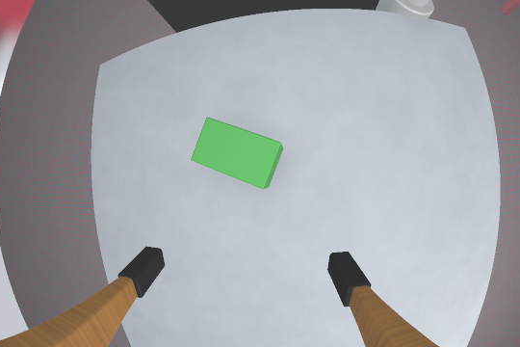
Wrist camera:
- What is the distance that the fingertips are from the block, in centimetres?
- about 13.2 cm
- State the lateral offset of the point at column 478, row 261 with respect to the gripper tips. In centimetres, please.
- 36.2 cm to the right
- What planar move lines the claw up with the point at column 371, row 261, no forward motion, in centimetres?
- 15.0 cm to the right, 9.1 cm down
